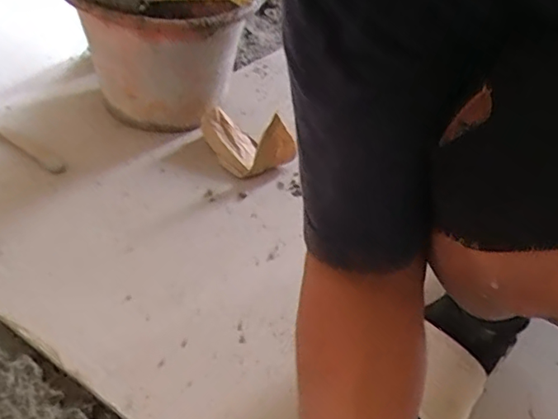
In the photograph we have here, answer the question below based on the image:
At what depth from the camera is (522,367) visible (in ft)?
1.816

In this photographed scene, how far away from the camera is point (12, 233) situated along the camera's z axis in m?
0.644

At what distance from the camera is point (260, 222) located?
2.250 feet

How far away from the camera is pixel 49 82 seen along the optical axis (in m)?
0.913

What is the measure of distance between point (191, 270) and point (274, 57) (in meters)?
0.562

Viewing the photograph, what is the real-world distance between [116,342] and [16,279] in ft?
0.467

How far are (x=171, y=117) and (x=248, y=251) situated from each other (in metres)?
0.259

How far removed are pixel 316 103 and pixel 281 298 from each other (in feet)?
1.127

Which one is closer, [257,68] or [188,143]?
[188,143]

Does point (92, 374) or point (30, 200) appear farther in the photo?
point (30, 200)

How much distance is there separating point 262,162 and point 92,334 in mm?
327

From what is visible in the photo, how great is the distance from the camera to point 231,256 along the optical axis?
0.637 m

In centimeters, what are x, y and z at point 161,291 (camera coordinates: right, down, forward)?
(-12.6, 8.8, 58.4)

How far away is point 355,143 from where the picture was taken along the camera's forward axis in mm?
283

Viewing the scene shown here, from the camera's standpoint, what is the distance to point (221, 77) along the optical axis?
0.795m

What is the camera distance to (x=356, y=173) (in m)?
0.289

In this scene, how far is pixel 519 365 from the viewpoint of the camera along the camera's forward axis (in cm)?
55.4

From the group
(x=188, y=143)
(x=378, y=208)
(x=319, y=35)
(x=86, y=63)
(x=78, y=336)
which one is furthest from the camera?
(x=86, y=63)

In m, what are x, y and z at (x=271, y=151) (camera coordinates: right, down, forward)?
(-0.010, -0.080, 0.747)

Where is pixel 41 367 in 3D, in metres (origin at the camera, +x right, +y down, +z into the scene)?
(-0.222, 0.148, 0.509)

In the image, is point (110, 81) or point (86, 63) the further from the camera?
point (86, 63)

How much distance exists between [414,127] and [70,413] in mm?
395

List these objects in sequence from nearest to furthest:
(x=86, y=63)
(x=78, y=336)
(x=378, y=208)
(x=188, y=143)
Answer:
1. (x=378, y=208)
2. (x=78, y=336)
3. (x=188, y=143)
4. (x=86, y=63)
